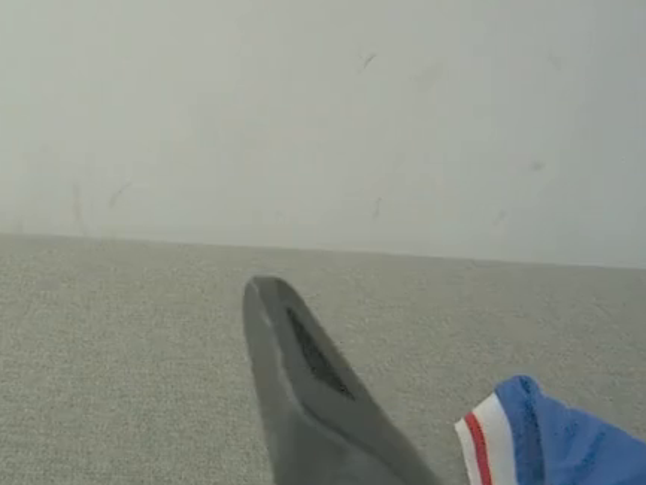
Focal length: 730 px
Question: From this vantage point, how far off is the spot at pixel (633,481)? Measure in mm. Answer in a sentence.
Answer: I'd say 303mm.

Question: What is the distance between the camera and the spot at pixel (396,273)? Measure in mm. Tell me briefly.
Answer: Somewhere near 509mm.

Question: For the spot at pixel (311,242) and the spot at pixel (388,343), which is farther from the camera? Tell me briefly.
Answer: Looks like the spot at pixel (311,242).

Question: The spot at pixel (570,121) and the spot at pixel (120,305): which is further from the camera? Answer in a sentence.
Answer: My answer is the spot at pixel (570,121).

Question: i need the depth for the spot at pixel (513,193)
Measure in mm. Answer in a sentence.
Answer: The spot at pixel (513,193) sits about 696mm away.

